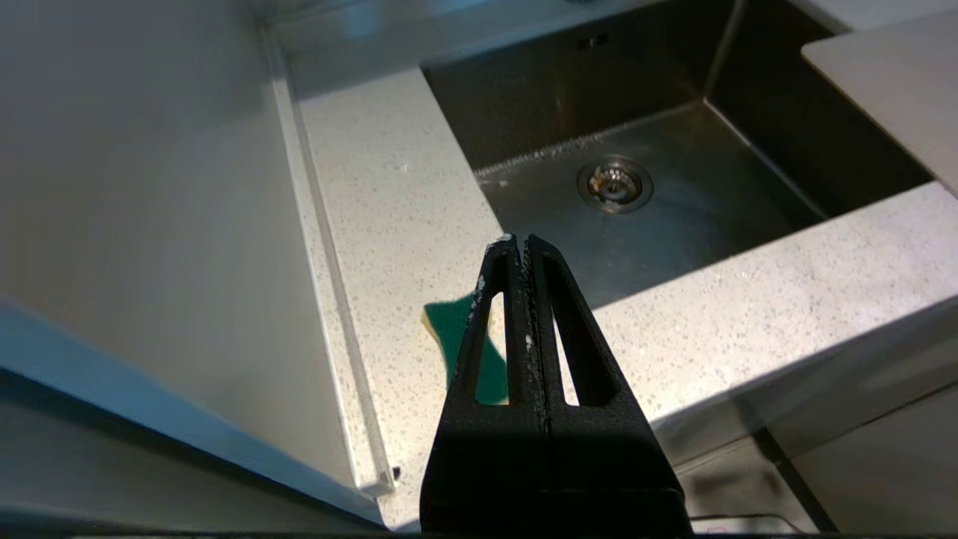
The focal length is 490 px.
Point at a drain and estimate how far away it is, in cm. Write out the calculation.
Location: (614, 177)
Edges: (578, 184), (652, 184)
Size in the image = 652 − 578 = 74 px
Real size ≈ 11.7 cm
Distance = focal length × real size / size in the image = 490 × 11.7 / 74 = 77.5 cm
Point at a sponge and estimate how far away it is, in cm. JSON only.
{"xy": [444, 315], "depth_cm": 38.7}
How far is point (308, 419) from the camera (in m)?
0.260
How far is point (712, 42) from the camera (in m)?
0.765
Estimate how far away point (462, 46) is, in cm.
62.8
